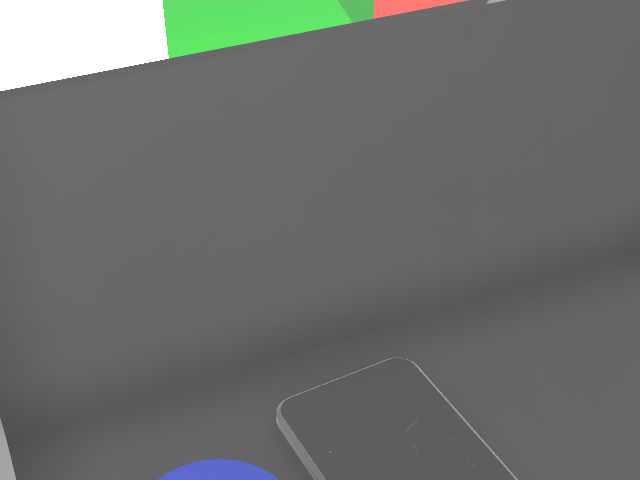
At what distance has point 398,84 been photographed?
1.416 feet

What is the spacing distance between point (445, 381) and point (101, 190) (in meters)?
0.19

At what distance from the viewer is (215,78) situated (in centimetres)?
39.4

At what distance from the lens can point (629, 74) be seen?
484 millimetres

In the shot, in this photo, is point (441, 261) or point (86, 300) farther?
point (441, 261)

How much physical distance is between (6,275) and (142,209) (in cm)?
6.0

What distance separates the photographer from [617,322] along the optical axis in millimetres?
515

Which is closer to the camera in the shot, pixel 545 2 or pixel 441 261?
pixel 545 2

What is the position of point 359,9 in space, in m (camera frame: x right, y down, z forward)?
(0.108, -0.631, 2.765)

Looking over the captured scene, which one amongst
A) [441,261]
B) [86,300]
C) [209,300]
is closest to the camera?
[86,300]

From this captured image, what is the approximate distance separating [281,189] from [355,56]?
0.07 metres

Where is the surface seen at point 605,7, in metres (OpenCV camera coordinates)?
(0.128, -0.105, 0.455)

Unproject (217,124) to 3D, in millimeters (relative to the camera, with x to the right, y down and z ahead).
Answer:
(-41, -46, 406)

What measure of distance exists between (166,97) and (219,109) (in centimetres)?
2.3

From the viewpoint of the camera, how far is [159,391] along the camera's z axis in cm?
47.5

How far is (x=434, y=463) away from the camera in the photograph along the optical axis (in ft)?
1.42

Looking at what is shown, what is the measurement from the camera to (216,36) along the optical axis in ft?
8.65

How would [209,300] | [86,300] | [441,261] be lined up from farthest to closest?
[441,261]
[209,300]
[86,300]

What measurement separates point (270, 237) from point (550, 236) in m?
0.16

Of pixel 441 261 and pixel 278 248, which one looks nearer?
pixel 278 248

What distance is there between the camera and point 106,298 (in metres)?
0.43

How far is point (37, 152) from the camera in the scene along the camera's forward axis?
0.38 meters

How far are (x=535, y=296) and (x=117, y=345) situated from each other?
220 millimetres
